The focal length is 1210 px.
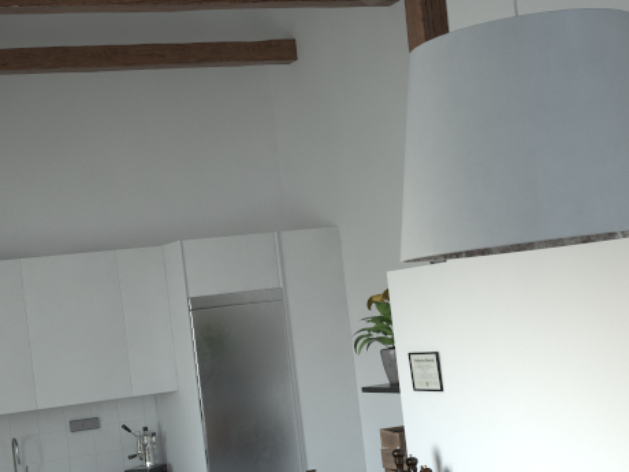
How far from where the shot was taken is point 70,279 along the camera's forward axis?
7211mm

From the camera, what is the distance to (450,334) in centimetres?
545

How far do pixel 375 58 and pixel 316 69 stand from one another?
29.5 inches

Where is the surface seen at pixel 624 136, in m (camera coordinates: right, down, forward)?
(0.68, -0.22, 2.80)

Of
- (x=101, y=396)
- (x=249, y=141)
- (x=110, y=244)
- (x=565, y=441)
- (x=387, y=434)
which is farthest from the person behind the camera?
(x=249, y=141)

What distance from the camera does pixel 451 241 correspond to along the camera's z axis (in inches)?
111

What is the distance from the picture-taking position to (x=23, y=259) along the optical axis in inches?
280

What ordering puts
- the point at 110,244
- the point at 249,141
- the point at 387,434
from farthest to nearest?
the point at 249,141, the point at 110,244, the point at 387,434

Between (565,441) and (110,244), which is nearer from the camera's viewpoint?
(565,441)

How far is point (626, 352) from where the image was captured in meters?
4.43

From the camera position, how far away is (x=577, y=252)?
4641mm

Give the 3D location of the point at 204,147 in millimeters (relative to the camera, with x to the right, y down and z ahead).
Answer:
(-741, -595, 8187)

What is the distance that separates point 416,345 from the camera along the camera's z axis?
5.72 meters

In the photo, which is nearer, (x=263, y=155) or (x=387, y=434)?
(x=387, y=434)

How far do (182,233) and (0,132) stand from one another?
1.36 meters

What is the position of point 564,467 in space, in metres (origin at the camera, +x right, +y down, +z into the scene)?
(0.97, 0.90, 4.79)

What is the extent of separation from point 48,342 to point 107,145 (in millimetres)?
1466

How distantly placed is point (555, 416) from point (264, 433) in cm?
283

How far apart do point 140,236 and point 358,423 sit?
1872 millimetres

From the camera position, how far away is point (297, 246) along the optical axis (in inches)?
298

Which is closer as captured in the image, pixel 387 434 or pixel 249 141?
pixel 387 434

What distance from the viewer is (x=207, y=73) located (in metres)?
8.25

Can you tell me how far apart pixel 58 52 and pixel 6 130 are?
64 centimetres
